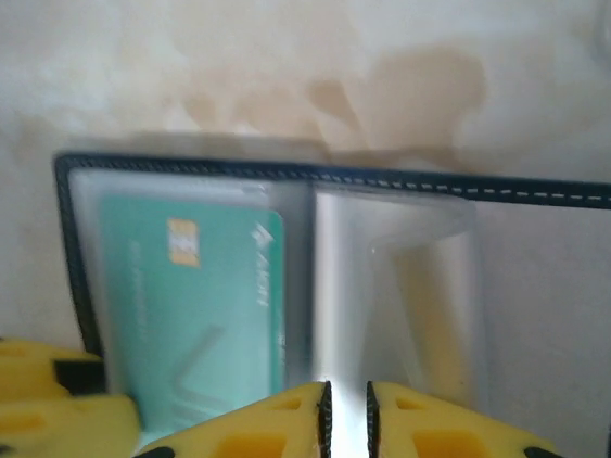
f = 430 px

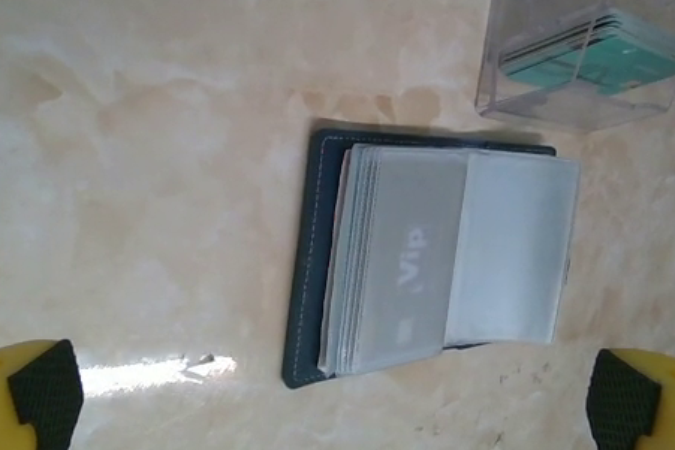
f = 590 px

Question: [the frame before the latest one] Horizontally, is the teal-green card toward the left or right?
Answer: Left.

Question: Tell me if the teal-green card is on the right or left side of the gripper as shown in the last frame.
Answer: Right.

